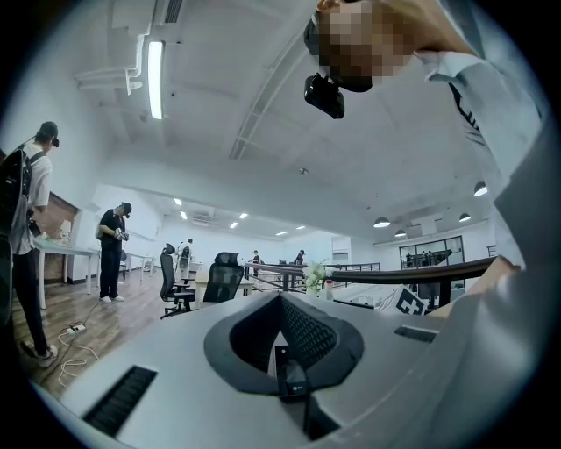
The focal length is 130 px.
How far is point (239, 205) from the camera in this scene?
279.8 centimetres

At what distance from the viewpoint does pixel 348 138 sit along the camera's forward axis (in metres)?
2.35

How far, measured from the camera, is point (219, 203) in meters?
2.57

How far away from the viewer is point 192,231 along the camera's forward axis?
493.8 centimetres

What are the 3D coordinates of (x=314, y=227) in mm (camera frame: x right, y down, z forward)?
(985, 102, 3799)

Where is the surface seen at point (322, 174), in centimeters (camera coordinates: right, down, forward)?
(119.2, -144.0, 357.4)

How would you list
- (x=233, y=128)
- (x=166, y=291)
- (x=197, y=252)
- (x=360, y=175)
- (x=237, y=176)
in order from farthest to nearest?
(x=197, y=252)
(x=360, y=175)
(x=237, y=176)
(x=233, y=128)
(x=166, y=291)

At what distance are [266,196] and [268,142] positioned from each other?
124.4 centimetres

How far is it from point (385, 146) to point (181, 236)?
7354mm

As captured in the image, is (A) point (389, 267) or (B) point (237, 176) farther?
(A) point (389, 267)

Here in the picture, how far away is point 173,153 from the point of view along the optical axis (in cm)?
213.2

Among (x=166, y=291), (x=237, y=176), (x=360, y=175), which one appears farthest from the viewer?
(x=360, y=175)

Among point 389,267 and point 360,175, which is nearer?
point 360,175

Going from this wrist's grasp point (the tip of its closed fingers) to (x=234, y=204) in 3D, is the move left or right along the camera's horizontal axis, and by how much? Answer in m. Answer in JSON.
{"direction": "left", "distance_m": 0.998}

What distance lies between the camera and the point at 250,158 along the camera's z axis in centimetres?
301.8

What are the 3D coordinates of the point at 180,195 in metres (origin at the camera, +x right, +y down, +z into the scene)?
(-1.932, -0.559, 2.160)

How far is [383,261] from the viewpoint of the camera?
500.5 cm

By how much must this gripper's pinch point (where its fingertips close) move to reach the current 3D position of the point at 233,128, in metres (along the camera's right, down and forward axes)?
(-0.873, -1.820, 1.943)

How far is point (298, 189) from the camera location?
11.999 ft

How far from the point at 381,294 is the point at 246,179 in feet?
28.56

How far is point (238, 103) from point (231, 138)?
759 millimetres

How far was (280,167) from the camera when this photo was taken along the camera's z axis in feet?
10.94

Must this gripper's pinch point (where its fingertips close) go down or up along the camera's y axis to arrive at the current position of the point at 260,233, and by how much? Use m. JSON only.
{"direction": "down", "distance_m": 0.355}

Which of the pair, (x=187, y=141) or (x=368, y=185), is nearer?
(x=187, y=141)

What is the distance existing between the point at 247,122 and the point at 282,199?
1930mm

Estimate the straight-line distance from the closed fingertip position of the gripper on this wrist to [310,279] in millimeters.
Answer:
642

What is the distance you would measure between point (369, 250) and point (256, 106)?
6015mm
